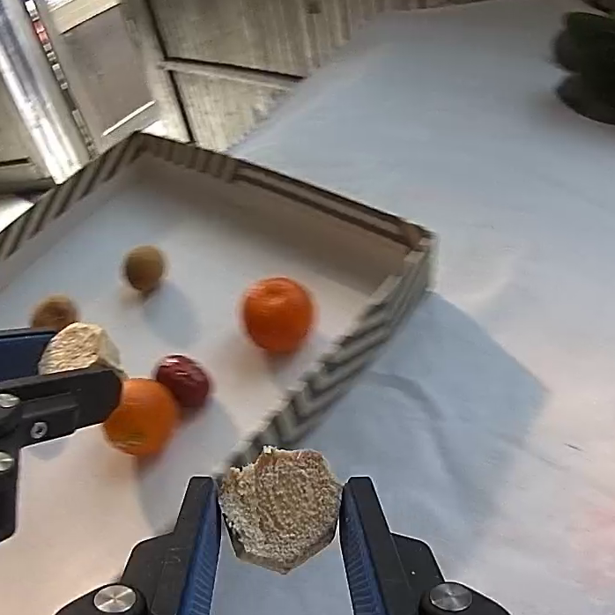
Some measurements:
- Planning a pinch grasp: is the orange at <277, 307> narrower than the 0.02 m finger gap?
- No.
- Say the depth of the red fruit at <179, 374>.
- Approx. 0.234 m.
